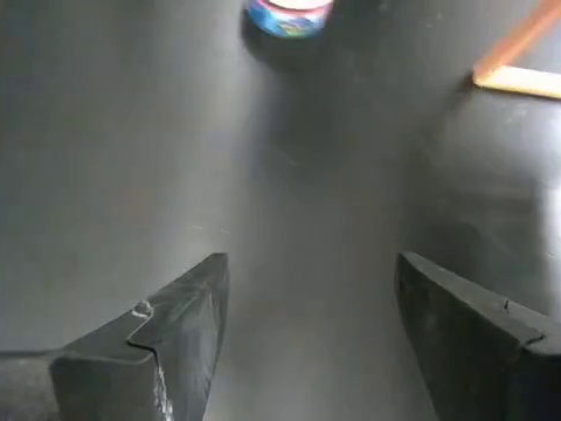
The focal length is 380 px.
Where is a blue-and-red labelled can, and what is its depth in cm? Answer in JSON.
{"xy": [290, 18], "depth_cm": 32.4}
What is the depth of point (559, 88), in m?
0.368
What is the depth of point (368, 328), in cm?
29.3
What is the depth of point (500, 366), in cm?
6.2
